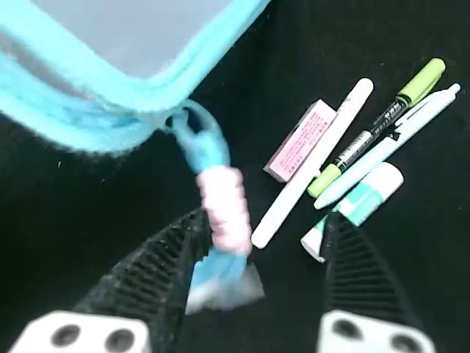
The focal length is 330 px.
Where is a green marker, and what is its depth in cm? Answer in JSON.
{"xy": [374, 133], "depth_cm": 24.1}
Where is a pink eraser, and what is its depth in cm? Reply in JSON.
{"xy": [297, 140], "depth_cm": 22.5}
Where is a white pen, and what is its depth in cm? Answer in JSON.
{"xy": [315, 169], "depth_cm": 23.2}
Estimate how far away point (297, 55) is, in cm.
24.4
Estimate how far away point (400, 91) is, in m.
0.245
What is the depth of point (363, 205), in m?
0.224
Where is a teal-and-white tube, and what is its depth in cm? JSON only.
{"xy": [352, 209], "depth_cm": 22.4}
